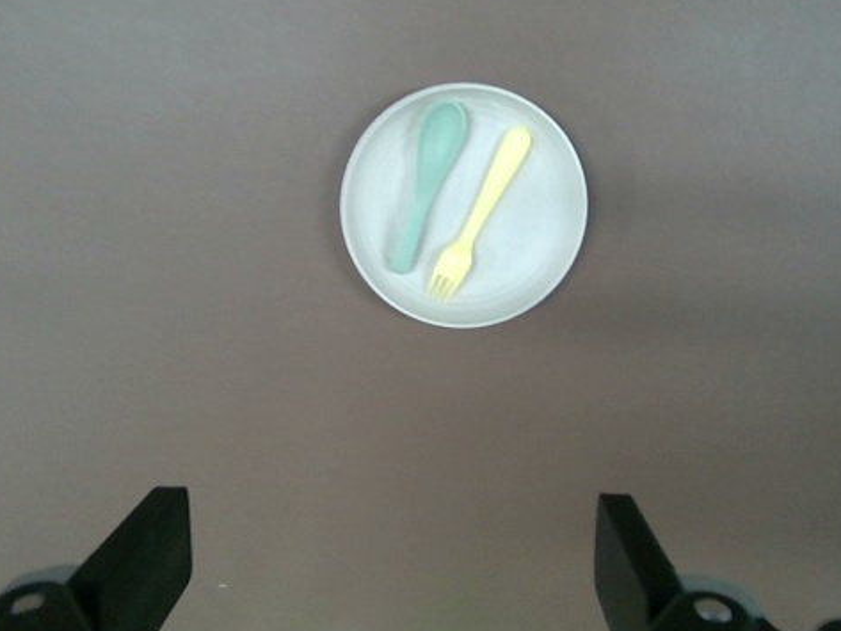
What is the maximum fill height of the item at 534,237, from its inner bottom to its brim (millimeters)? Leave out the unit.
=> 14
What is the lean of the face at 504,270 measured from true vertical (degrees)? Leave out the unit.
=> 85
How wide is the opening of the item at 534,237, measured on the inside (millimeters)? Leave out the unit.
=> 184
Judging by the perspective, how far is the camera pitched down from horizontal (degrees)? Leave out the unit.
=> 73
